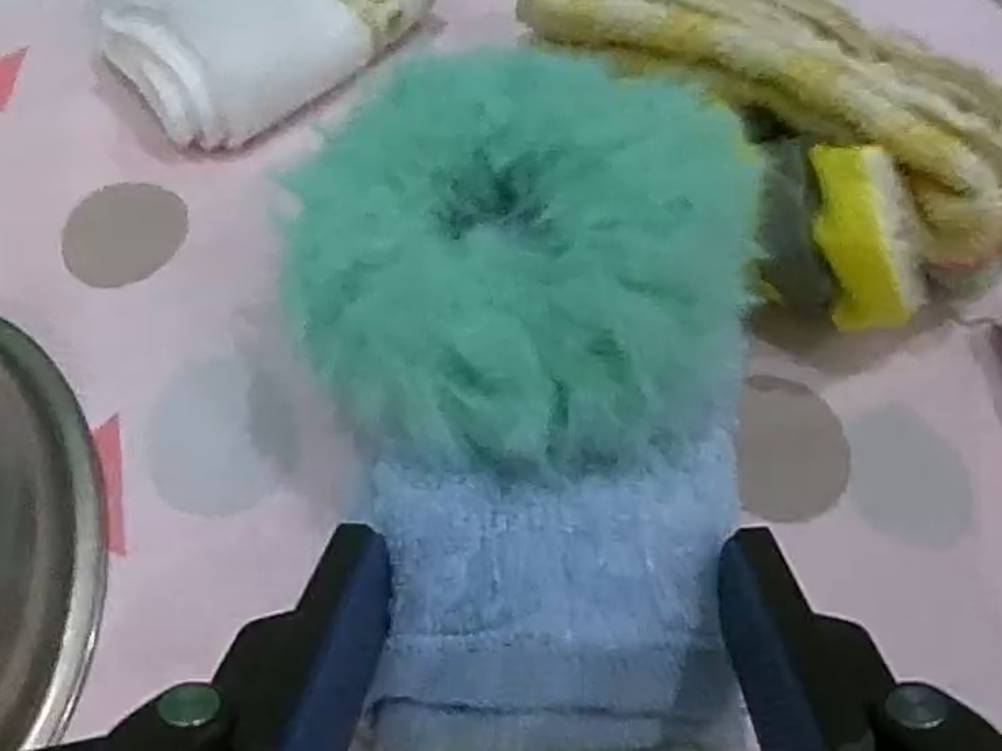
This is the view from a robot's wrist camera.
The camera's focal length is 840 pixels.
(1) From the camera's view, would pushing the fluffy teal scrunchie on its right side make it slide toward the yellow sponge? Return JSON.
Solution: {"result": "no"}
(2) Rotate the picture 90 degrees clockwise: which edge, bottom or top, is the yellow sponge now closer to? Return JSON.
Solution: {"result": "bottom"}
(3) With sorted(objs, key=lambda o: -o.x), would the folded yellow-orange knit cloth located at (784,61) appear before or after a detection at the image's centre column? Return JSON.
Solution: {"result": "before"}
